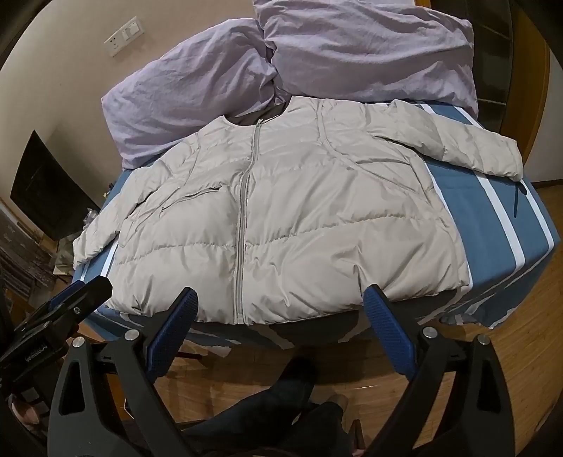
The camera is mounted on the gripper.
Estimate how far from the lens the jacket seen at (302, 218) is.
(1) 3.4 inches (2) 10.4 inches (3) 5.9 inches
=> (2)
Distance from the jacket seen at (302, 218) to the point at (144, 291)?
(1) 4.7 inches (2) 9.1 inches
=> (2)
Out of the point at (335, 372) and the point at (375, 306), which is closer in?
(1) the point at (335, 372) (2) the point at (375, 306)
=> (2)
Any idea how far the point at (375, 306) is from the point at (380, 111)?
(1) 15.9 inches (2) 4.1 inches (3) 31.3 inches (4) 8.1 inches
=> (1)
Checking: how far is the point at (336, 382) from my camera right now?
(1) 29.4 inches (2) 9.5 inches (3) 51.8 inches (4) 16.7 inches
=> (1)
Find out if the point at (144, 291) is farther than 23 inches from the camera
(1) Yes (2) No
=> (2)
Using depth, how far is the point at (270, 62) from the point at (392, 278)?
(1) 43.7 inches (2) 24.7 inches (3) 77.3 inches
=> (2)
